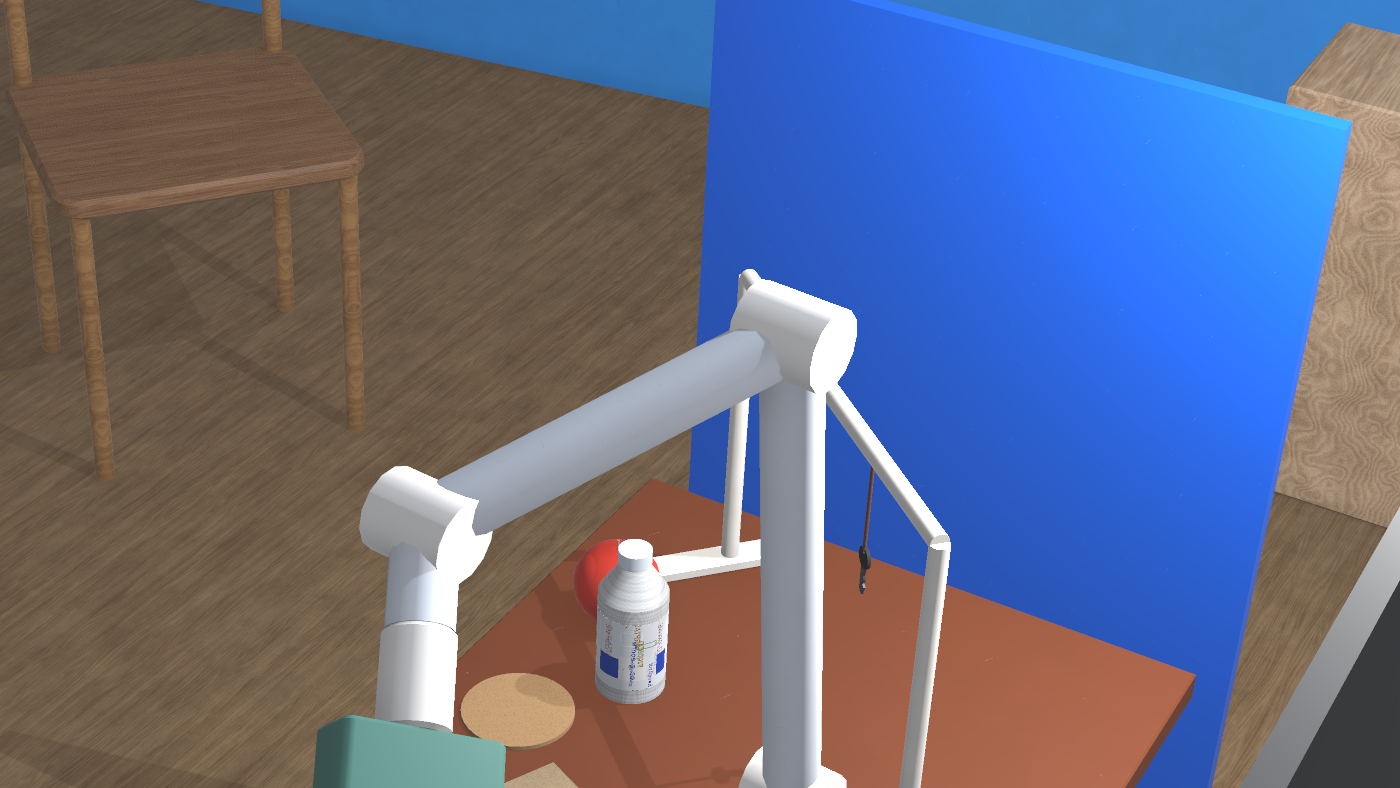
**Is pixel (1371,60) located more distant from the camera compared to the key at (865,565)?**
Yes.

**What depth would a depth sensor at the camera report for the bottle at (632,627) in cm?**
211 cm.

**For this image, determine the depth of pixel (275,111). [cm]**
357 cm.

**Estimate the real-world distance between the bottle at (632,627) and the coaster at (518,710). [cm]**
13 cm.

